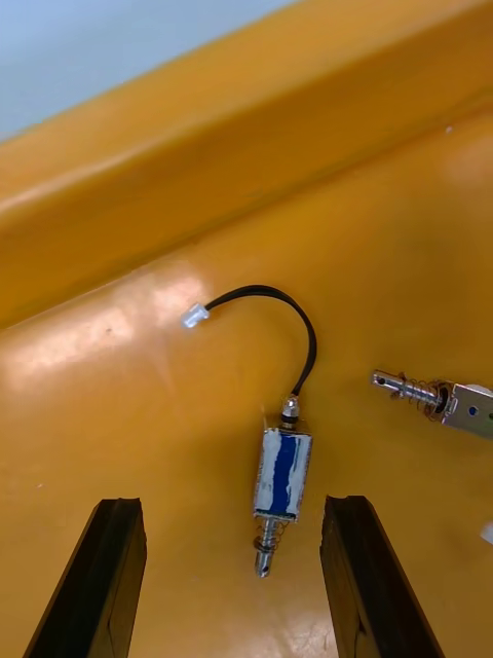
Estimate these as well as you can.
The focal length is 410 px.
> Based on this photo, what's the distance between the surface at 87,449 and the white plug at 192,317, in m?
approx. 0.064 metres
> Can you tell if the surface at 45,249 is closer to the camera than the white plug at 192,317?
yes
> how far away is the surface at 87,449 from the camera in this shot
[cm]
approx. 14.6 centimetres
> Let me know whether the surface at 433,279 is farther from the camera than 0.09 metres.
yes
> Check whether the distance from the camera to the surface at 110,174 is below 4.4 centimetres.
no
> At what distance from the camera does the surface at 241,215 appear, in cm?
approx. 13.9 centimetres
